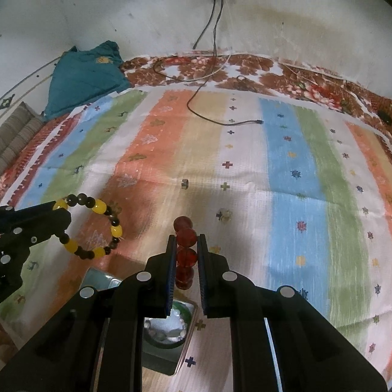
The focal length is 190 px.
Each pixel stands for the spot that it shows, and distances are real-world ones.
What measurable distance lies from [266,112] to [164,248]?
1.507 ft

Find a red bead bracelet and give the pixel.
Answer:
(182, 223)

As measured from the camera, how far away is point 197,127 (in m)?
0.44

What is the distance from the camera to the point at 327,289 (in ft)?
0.69

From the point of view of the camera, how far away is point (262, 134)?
416 mm

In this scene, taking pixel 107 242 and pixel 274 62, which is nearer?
pixel 107 242

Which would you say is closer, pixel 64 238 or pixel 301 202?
pixel 64 238

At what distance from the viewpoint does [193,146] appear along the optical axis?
39.9 centimetres

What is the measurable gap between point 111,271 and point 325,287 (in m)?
0.34

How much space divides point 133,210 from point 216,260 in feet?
0.81

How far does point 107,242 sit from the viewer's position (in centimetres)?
27.2

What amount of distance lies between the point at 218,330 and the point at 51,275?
0.949 feet

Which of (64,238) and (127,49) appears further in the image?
(127,49)

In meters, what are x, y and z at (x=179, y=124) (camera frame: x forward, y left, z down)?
(0.451, 0.041, -0.184)

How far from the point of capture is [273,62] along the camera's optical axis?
2.071 feet

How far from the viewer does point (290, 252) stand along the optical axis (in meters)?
0.25

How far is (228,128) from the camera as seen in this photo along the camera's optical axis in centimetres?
43.3

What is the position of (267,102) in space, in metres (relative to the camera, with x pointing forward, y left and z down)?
(0.512, -0.233, -0.299)
